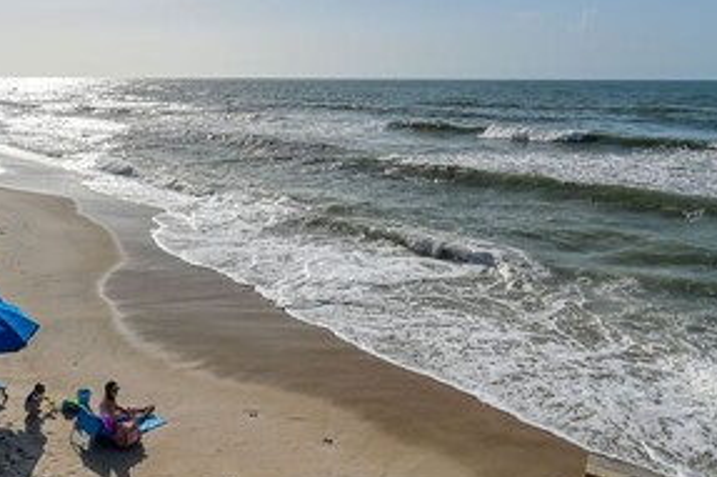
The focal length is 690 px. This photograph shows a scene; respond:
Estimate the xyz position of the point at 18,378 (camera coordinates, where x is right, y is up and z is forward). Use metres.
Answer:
(-5.66, -2.37, 10.91)

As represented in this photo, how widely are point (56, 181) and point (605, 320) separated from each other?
78.0 feet

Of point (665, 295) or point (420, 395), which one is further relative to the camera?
point (665, 295)

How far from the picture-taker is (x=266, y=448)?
32.8 ft

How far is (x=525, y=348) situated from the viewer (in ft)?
47.7

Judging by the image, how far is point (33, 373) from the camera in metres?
11.2

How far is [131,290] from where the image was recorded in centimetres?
1596

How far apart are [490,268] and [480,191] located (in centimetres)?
1192

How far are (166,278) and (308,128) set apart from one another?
4255 centimetres

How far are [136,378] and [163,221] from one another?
1256 cm

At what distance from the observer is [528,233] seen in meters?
23.8

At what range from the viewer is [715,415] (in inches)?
495

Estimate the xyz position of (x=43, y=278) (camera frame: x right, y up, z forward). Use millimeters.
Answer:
(-7769, -1054, 16061)

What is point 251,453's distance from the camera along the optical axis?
9.82 m

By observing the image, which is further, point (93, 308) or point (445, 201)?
point (445, 201)

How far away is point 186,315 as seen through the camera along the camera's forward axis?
581 inches

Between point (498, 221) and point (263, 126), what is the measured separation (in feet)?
125

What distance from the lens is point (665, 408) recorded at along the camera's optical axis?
12.7 metres

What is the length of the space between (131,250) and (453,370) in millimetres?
10302

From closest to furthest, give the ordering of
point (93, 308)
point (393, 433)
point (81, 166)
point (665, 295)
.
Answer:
point (393, 433) → point (93, 308) → point (665, 295) → point (81, 166)

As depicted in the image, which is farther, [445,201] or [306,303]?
[445,201]

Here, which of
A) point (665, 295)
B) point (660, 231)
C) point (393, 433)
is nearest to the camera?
point (393, 433)

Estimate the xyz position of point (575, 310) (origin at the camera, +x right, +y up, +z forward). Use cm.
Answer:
(443, -145, 1695)
